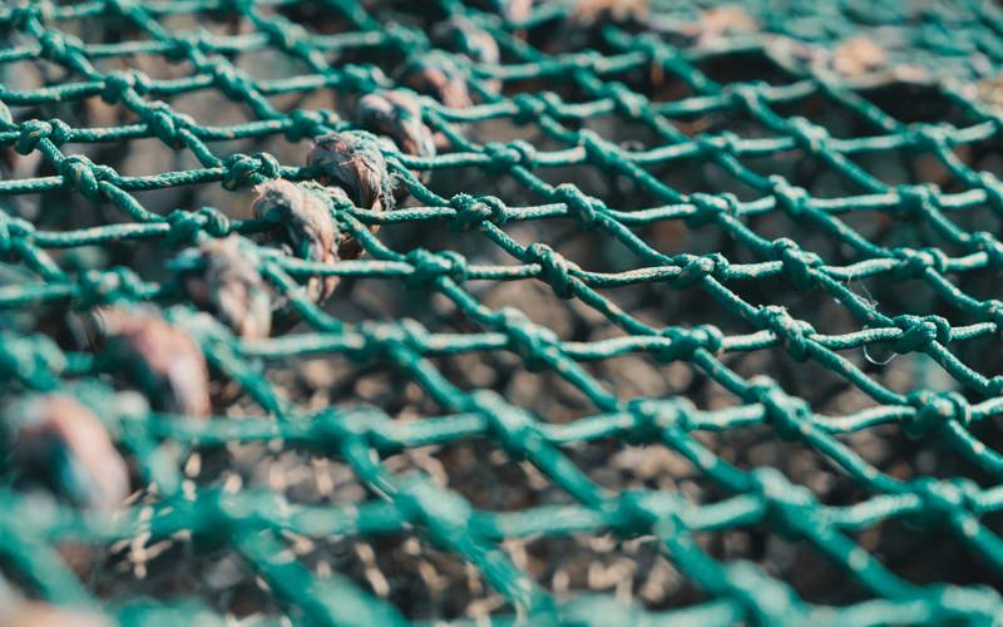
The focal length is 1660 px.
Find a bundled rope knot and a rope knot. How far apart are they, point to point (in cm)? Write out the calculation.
Bundled rope knot: at (301, 228), depth ≈ 37.9 cm
Rope knot: at (688, 342), depth ≈ 38.2 cm
Gap in the image plane ≈ 9.2 cm
Depth gap = 38.2 - 37.9 = 0.3 cm
Distance = sqrt(gap in the image plane^2 + depth gap^2) = sqrt(9.2^2 + 0.3^2) = 9.2 cm
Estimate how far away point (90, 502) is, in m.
0.306
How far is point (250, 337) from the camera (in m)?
0.349
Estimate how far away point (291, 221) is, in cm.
37.9
